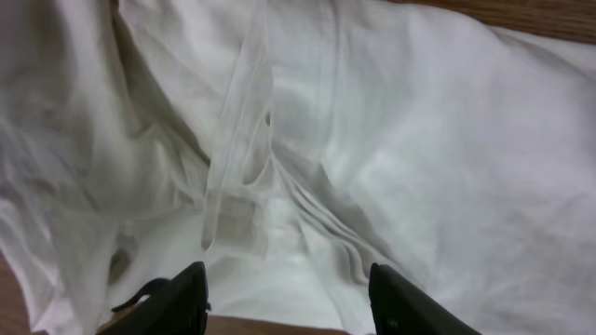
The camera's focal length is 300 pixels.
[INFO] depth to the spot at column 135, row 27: 14.9 centimetres.
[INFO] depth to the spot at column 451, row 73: 13.2 centimetres.
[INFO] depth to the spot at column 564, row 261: 15.0 centimetres.
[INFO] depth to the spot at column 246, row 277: 19.8 centimetres.
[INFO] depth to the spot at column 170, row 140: 16.3 centimetres.
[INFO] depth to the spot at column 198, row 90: 15.7 centimetres.
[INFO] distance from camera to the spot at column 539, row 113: 13.0 centimetres.
